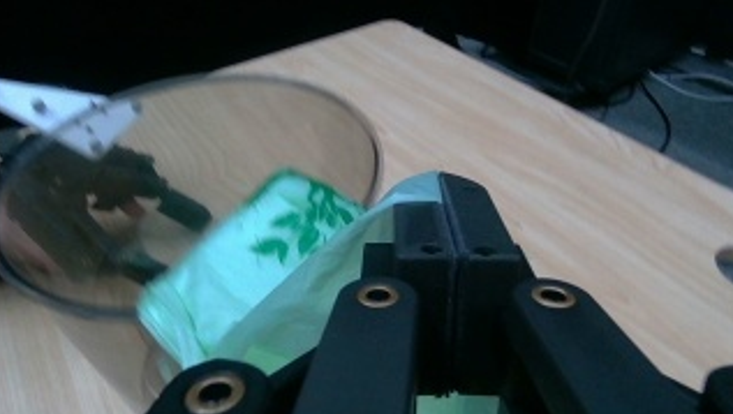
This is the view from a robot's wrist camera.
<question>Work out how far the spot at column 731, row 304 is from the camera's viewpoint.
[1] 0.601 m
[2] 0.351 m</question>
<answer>2</answer>
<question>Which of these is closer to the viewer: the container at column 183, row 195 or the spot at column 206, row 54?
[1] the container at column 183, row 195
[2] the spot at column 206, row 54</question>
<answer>1</answer>
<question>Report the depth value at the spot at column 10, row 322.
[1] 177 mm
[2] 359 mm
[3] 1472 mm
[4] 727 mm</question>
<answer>2</answer>
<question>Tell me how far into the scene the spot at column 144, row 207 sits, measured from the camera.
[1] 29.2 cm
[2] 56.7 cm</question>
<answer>1</answer>
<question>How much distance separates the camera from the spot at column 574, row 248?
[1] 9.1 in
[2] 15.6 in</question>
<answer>2</answer>
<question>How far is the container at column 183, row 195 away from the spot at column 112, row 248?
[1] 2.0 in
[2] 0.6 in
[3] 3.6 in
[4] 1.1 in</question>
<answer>1</answer>
